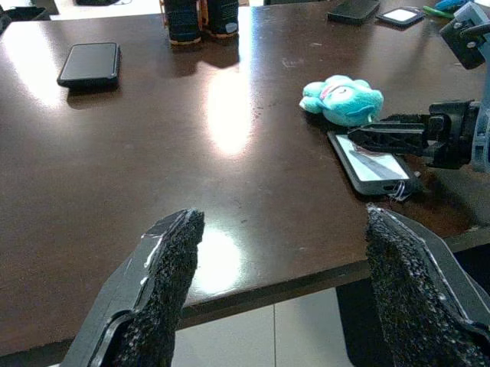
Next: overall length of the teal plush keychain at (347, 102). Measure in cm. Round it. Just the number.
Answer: 9
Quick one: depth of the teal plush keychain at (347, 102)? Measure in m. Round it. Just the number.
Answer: 0.33
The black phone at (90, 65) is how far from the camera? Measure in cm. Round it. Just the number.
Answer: 44
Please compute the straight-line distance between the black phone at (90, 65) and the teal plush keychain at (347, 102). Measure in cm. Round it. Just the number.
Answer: 36
